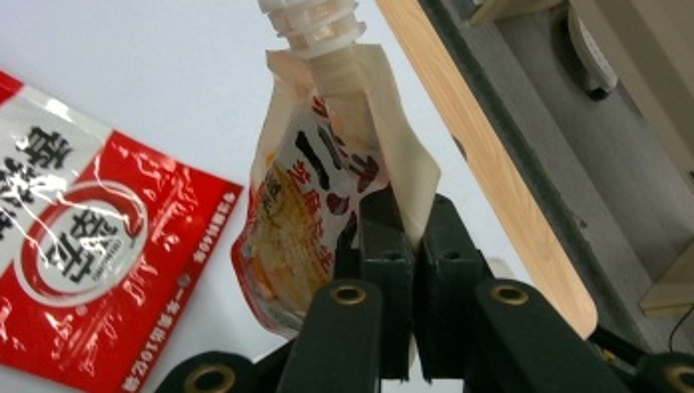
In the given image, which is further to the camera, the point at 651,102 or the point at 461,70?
the point at 461,70

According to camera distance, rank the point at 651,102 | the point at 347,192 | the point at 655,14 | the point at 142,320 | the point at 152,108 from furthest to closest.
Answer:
1. the point at 651,102
2. the point at 655,14
3. the point at 152,108
4. the point at 142,320
5. the point at 347,192

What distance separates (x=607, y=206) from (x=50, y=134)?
5.447 ft

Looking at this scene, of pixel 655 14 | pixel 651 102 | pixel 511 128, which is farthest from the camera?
pixel 511 128

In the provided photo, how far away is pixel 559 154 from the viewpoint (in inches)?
58.99

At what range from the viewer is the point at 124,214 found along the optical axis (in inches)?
11.70

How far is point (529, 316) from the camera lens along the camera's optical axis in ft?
0.21

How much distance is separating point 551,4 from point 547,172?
32.13 inches

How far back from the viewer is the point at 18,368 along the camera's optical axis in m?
0.25

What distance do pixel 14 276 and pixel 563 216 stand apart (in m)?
1.46

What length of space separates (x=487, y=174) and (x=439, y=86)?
116 millimetres

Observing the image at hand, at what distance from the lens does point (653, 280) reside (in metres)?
1.47

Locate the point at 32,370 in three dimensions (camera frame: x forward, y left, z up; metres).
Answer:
(0.247, 0.175, -0.097)

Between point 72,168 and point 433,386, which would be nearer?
point 72,168

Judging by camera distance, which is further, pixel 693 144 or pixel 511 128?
pixel 511 128

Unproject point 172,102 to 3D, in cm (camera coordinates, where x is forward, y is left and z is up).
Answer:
(34.1, 13.5, 7.3)

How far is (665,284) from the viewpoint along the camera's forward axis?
4.626 feet

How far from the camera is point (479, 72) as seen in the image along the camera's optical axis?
148.1 cm

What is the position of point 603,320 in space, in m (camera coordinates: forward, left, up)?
(1.310, -0.799, -0.386)

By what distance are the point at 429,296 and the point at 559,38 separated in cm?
201.5

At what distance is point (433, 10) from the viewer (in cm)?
150.1

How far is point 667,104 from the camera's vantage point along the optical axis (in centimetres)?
115.9

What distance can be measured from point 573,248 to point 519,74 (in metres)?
0.65
